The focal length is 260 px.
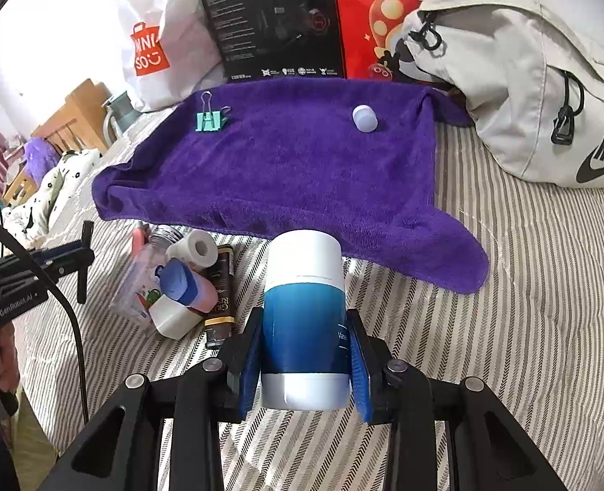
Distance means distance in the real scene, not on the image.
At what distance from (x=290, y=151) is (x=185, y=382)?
0.751 ft

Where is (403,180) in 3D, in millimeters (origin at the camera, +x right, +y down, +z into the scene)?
(85, -55, 203)

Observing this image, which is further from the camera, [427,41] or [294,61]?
[294,61]

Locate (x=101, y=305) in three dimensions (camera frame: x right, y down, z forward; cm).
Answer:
(-20.2, 5.9, 20.1)

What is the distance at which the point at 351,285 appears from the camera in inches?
6.79

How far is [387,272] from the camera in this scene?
0.17 metres

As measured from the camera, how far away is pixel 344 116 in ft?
0.88

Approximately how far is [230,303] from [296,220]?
0.236ft

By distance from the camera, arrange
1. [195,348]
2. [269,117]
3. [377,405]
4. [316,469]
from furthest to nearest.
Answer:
[269,117] > [195,348] > [316,469] > [377,405]

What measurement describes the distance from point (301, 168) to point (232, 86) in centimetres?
19.7

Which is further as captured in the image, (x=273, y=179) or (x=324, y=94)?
(x=324, y=94)

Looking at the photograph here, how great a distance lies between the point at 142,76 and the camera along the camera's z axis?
0.33 metres

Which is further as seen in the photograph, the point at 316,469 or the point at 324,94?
the point at 324,94

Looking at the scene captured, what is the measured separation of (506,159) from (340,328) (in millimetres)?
238

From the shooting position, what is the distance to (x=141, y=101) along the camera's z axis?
0.40 metres

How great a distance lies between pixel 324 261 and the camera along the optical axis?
104 millimetres

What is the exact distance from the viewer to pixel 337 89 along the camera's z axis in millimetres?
267

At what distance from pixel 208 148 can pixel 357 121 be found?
174 millimetres

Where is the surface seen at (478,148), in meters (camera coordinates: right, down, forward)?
(0.189, -0.105, 0.220)

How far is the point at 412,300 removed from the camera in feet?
0.52

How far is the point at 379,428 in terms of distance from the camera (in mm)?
120

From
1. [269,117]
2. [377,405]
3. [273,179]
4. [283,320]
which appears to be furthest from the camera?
[269,117]

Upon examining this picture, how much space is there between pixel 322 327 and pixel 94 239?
1.057ft
